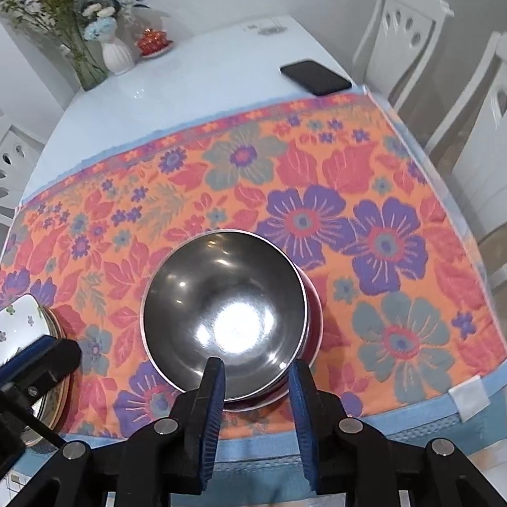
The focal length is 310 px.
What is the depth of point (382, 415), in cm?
23.7
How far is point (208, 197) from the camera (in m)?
0.384
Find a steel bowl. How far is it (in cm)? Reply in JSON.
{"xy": [228, 297], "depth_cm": 22.7}
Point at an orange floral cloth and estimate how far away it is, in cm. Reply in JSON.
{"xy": [322, 176], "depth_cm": 35.7}
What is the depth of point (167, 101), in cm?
54.6
